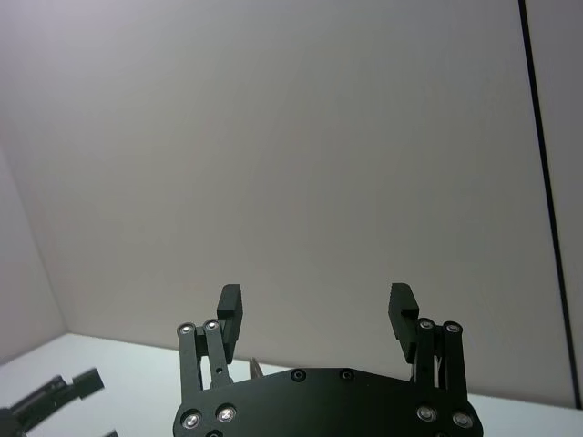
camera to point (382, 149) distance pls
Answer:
The camera is 13.7 in from point (382, 149).
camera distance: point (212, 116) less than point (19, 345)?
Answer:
Yep.
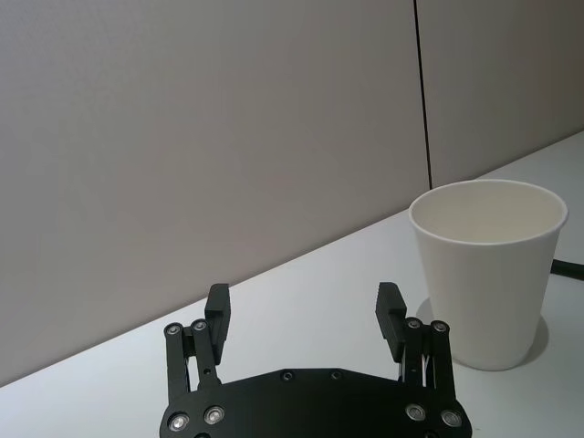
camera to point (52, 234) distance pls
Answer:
The camera is 13.0 in from point (52, 234).
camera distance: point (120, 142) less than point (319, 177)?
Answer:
Yep.
